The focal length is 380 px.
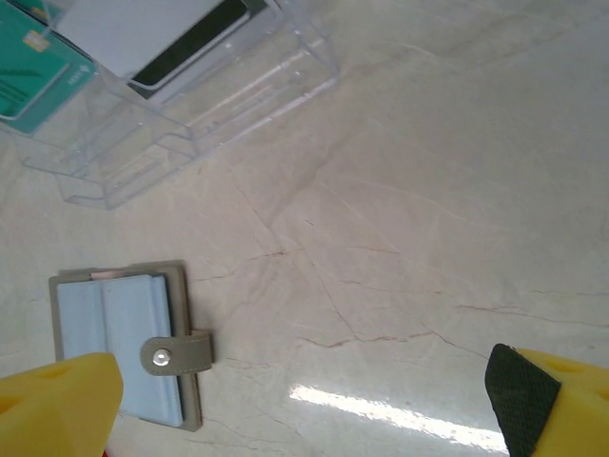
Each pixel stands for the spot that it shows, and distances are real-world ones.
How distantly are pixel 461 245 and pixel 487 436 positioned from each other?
0.254 feet

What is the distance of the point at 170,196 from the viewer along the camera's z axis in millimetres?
241

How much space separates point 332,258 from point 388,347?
0.159ft

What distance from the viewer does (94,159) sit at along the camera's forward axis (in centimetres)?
28.4

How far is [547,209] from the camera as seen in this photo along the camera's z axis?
0.446 feet

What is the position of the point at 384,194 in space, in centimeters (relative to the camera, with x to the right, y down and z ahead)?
(3.8, -1.6, 16.8)

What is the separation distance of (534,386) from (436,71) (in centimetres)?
12.6

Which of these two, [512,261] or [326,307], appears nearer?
[512,261]

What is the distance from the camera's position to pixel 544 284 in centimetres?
13.7

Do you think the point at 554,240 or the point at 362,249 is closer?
the point at 554,240

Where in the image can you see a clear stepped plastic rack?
(219, 124)

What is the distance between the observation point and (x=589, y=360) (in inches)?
5.15

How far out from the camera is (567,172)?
5.22 inches

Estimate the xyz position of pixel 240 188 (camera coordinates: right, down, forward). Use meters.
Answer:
(-0.034, -0.023, 0.211)

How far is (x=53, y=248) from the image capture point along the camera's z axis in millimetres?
322

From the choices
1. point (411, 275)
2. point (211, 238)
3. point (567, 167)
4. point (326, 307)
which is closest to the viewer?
point (567, 167)

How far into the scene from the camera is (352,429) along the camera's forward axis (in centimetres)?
17.9

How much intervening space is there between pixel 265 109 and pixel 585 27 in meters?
0.14
